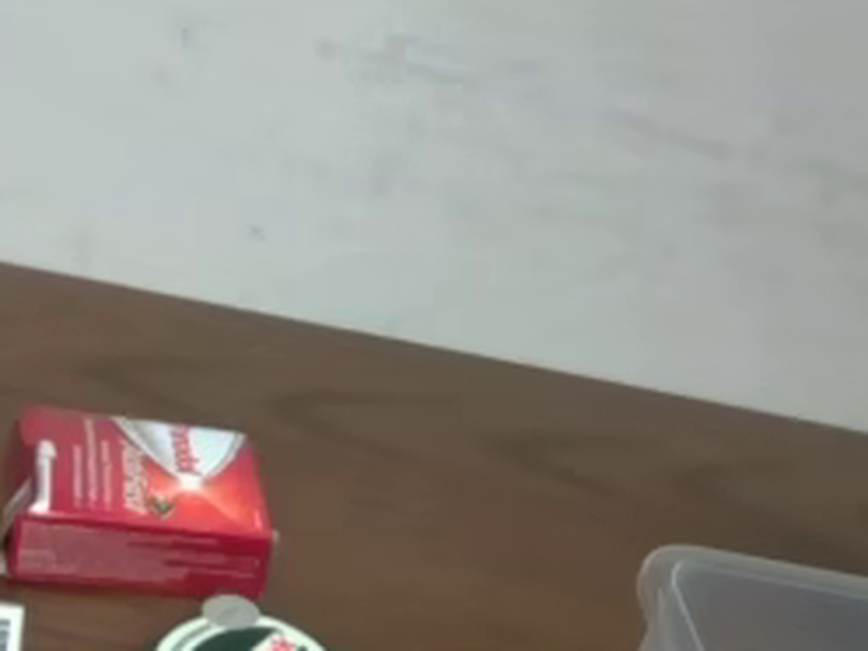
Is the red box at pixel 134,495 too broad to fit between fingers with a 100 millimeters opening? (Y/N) N.
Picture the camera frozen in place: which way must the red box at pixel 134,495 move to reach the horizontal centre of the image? Right.
